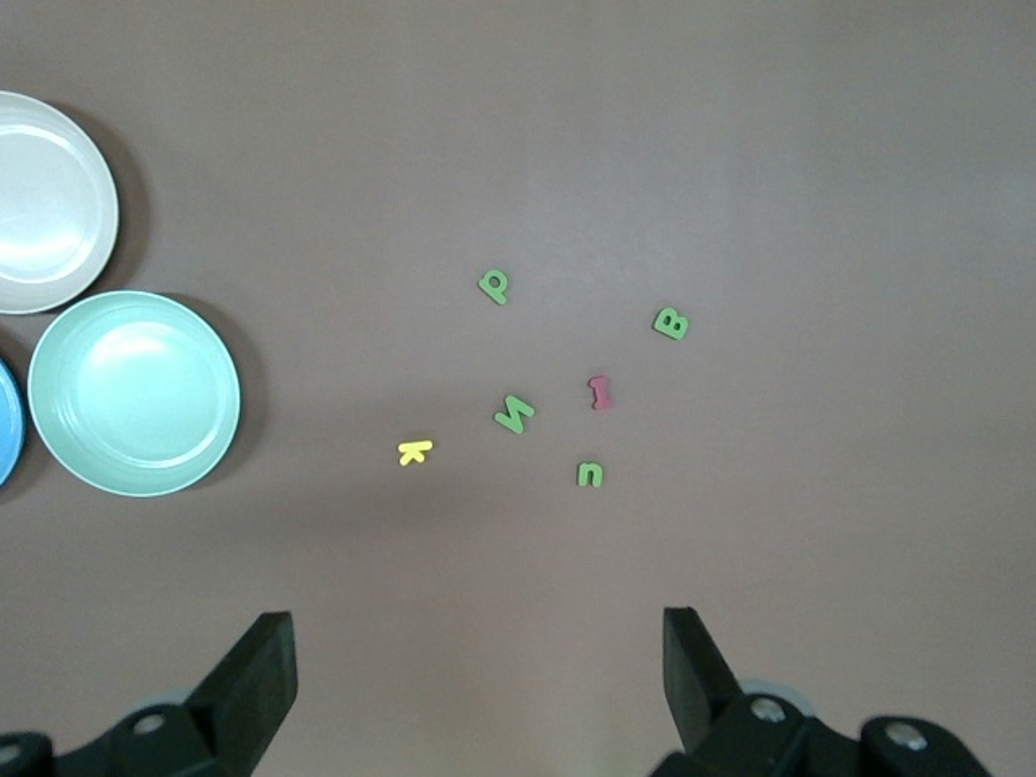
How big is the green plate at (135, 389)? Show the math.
True size ~ 19.3 cm
Edge pixels: (29, 394), (238, 394)
Size in pixels = 238 - 29 = 209 px
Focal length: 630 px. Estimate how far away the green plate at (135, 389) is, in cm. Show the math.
Distance = focal length * true size / size in pixels = 630 * 19.3 / 209 = 58.2 cm
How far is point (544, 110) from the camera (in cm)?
59.8
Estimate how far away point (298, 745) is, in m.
0.673
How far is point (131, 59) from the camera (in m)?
0.580
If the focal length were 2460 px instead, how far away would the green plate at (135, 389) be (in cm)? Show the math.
Distance = focal length * true size / size in pixels = 2460 * 19.3 / 209 = 227.2 cm
